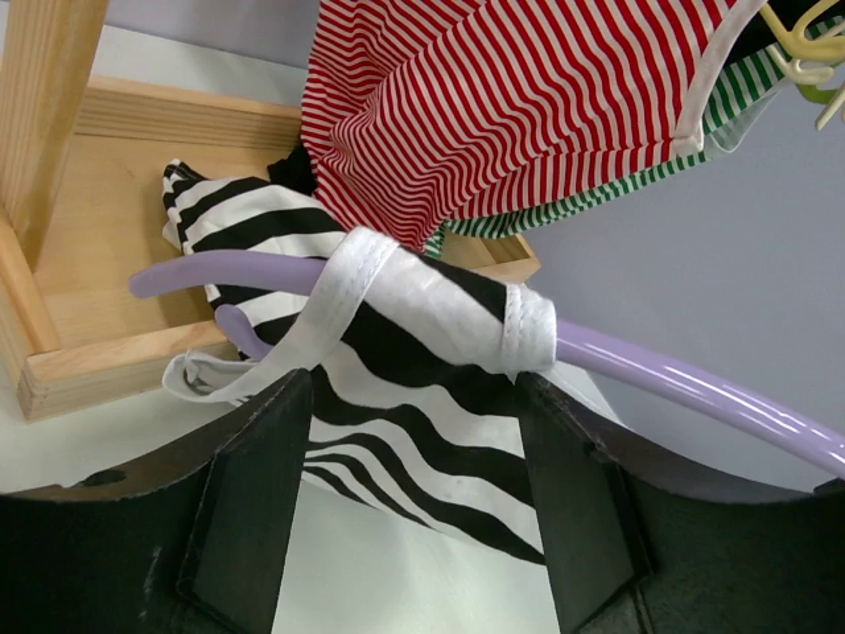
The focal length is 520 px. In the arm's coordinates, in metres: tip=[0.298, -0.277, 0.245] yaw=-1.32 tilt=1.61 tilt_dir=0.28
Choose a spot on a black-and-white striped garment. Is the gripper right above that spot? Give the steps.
Black-and-white striped garment: at (412, 342)
Going straight down, the gripper lands at: (417, 388)
Offset right in the picture ≈ -0.011 m
Offset up in the picture ≈ 0.004 m
Picture right, in the arm's axes = (cos(yaw), sin(yaw)) = (cos(-1.32), sin(-1.32)) = (0.248, -0.969)
Picture up, in the arm's axes = (-sin(yaw), cos(yaw)) = (0.969, 0.248)
Move = offset right × picture right + offset up × picture up = -0.011 × (0.248, -0.969) + 0.004 × (0.969, 0.248) = (0.001, 0.012) m
Target = tip + move = (0.298, -0.277) + (0.001, 0.012) = (0.299, -0.265) m
Distance to move = √(0.001² + 0.012²) = 0.012 m
Lined up (within 0.02 m)? 0.012 < 0.02, so yes
